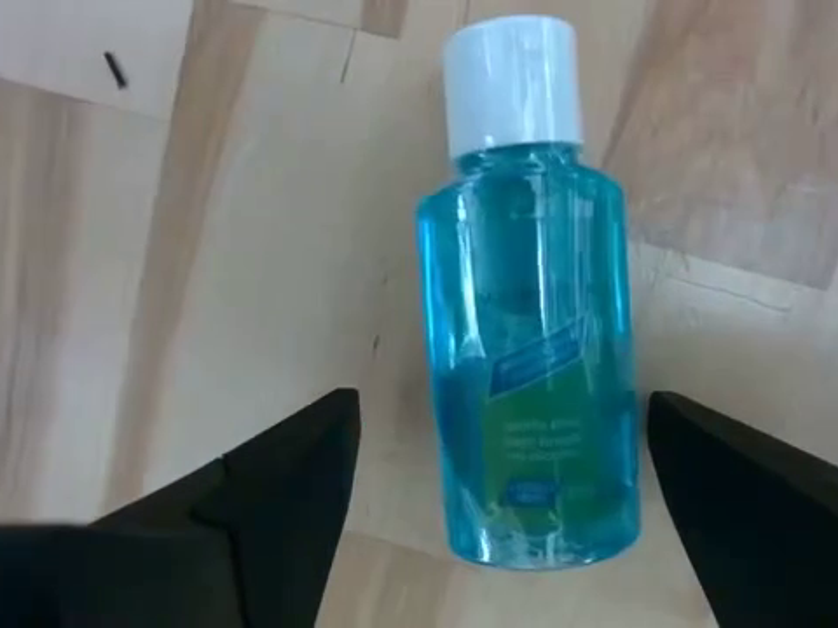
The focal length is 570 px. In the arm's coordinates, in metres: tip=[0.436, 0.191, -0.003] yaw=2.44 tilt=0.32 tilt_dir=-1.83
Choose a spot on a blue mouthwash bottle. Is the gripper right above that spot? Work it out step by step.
Blue mouthwash bottle: pixel (524, 351)
Going straight down, the gripper lands at: (505, 412)
Gap right in the picture ≈ 0.003 m
Gap up in the picture ≈ 0.015 m
Picture right, in the arm's axes = (cos(yaw), sin(yaw)) = (cos(2.44), sin(2.44)) = (-0.764, 0.645)
Picture up, in the arm's axes = (-sin(yaw), cos(yaw)) = (-0.645, -0.764)
Move = gap right · picture right + gap up · picture up = 0.003 · (-0.764, 0.645) + 0.015 · (-0.645, -0.764) = (-0.012, -0.010) m
Target = tip + move = (0.436, 0.191) + (-0.012, -0.010) = (0.424, 0.181) m
Distance to move = √((-0.012)² + (-0.010)²) = 0.016 m
Lined up (within 0.02 m)? 0.016 < 0.02, so yes
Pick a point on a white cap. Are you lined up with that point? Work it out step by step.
White cap: pixel (514, 88)
Going straight down, the gripper lands at: (505, 412)
Gap right in the picture ≈ 0.001 m
Gap up in the picture ≈ 0.055 m
Picture right, in the arm's axes = (cos(yaw), sin(yaw)) = (cos(2.44), sin(2.44)) = (-0.764, 0.645)
Picture up, in the arm's axes = (-sin(yaw), cos(yaw)) = (-0.645, -0.764)
Move = gap right · picture right + gap up · picture up = 0.001 · (-0.764, 0.645) + 0.055 · (-0.645, -0.764) = (-0.036, -0.041) m
Target = tip + move = (0.436, 0.191) + (-0.036, -0.041) = (0.400, 0.150) m
Distance to move = √((-0.036)² + (-0.041)²) = 0.055 m
Lined up (within 0.02 m)? 0.055 ≥ 0.02, so no
